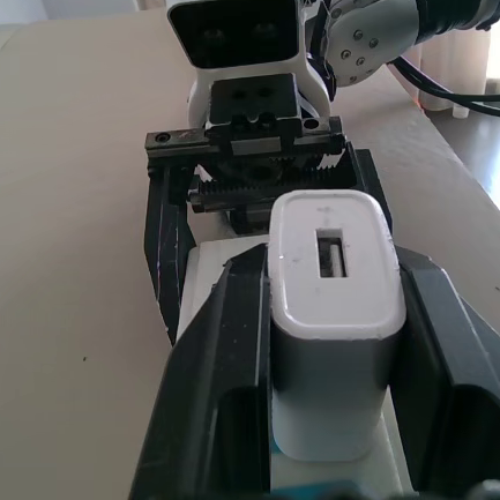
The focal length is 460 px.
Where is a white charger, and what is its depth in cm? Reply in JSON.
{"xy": [330, 327], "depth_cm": 7.1}
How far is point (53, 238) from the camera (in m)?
0.234
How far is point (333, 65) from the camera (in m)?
0.261
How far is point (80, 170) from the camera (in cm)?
28.6
